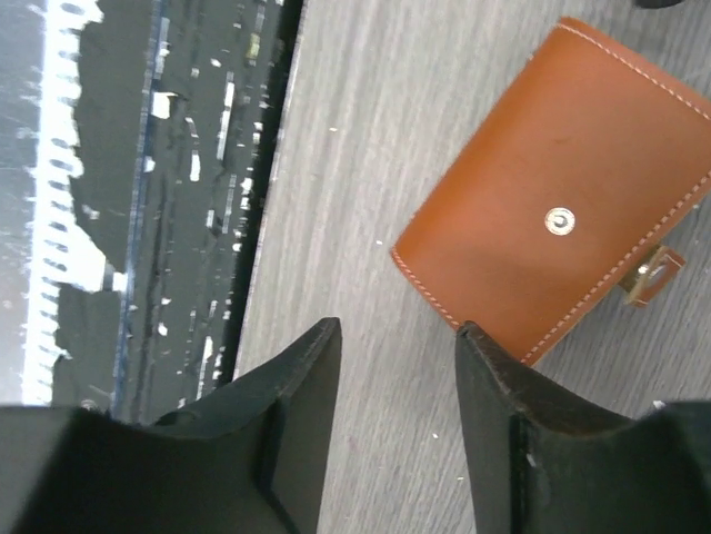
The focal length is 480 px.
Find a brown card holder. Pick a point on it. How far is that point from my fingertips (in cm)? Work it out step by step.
Where the fingertips would meet: pixel (394, 331), depth ≈ 14.9 cm
Brown card holder: pixel (601, 149), depth ≈ 15.0 cm
Forward = object depth − fingertip depth = 15.0 − 14.9 = 0.1 cm
Right of the fingertips ≈ 6.5 cm
Down from the fingertips ≈ -5.7 cm
Total distance = √(forward² + right² + down²) = √(0.1² + 6.5² + (-5.7)²) = 8.6 cm
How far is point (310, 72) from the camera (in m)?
0.209
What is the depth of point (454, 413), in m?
0.218
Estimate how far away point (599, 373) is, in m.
0.198
